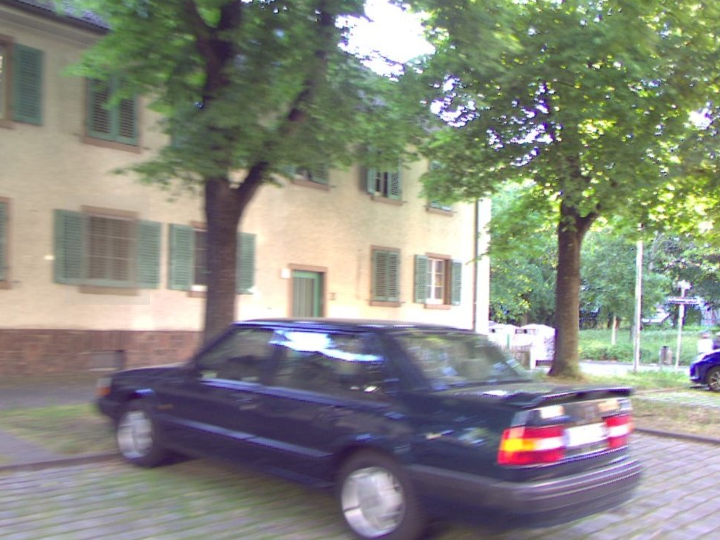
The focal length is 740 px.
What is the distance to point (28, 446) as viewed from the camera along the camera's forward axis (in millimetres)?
6604

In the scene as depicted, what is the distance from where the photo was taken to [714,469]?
8.12m

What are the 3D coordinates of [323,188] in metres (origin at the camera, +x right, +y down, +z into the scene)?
(-0.98, -1.98, 19.02)

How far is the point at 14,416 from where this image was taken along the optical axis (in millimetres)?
7914

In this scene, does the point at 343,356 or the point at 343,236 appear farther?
the point at 343,236

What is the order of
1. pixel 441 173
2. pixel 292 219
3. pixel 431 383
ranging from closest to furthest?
pixel 431 383
pixel 441 173
pixel 292 219

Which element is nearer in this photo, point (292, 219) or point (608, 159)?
point (608, 159)

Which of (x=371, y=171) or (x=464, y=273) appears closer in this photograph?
(x=371, y=171)

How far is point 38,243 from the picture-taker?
42.9 ft

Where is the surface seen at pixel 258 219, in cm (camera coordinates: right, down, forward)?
(-240, -115, 1732)

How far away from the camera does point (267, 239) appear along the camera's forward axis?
17.5 metres

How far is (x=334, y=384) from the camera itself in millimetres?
5811

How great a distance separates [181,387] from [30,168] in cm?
874

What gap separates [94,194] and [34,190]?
1.24 metres

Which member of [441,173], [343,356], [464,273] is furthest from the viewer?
[464,273]

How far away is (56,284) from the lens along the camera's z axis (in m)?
13.3

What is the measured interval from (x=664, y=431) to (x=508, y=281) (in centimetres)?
3699

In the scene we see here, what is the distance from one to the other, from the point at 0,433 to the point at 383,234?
14.7 meters

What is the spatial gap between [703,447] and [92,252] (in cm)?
1083

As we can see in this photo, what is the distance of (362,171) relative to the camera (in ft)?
66.5

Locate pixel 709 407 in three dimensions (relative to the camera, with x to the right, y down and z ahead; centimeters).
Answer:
(584, 229, 1363)

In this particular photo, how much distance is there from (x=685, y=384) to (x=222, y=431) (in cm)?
1512

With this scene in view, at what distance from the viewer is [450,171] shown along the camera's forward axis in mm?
17086
